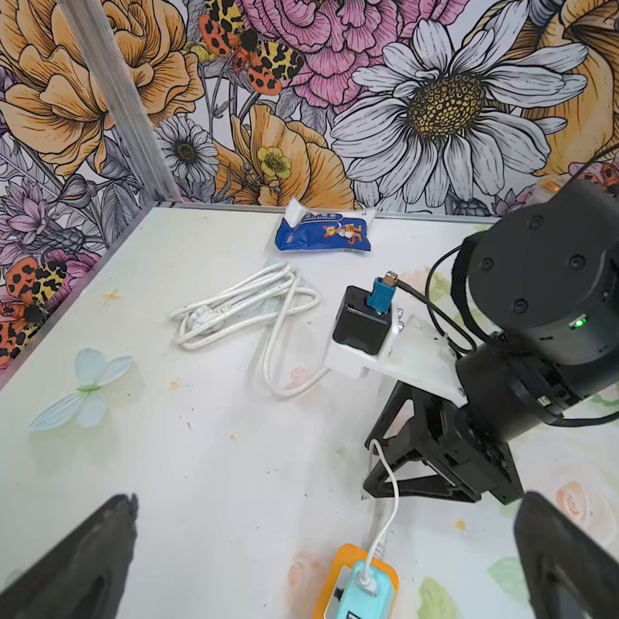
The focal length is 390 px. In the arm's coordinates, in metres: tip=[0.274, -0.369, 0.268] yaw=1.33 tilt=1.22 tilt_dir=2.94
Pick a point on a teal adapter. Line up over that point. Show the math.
Teal adapter: pixel (360, 614)
Where the gripper would land: (361, 616)
Error right in the picture ≈ 0.000 m
Error up in the picture ≈ 0.001 m
Picture right, in the arm's axes = (cos(yaw), sin(yaw)) = (cos(1.33), sin(1.33)) = (0.238, 0.971)
Picture up, in the arm's axes = (-sin(yaw), cos(yaw)) = (-0.971, 0.238)
Move = error right × picture right + error up × picture up = 0.000 × (0.238, 0.971) + 0.001 × (-0.971, 0.238) = (-0.001, 0.000) m
Target = tip + move = (0.274, -0.369) + (-0.001, 0.000) = (0.273, -0.369) m
Length of the move = √((-0.001)² + 0.000²) = 0.001 m
Lined up already (within 0.02 m)? 0.001 < 0.02, so yes
